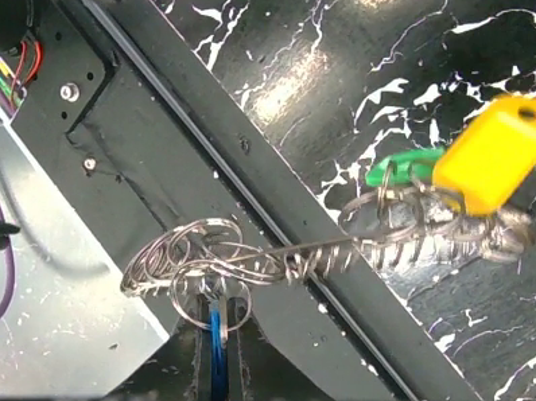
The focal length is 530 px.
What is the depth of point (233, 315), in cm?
12.3
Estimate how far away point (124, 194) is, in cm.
39.5
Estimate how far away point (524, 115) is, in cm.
16.0
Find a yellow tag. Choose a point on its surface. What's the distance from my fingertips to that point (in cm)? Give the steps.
Where the fingertips would meet: at (219, 304), depth ≈ 14.9 cm
Yellow tag: at (504, 143), depth ≈ 15.4 cm
Forward = object depth − fingertip depth = 15.4 − 14.9 = 0.5 cm
Right of the fingertips ≈ 8.4 cm
Down from the fingertips ≈ -4.7 cm
Straight-line distance = √(forward² + right² + down²) = √(0.5² + 8.4² + (-4.7)²) = 9.6 cm
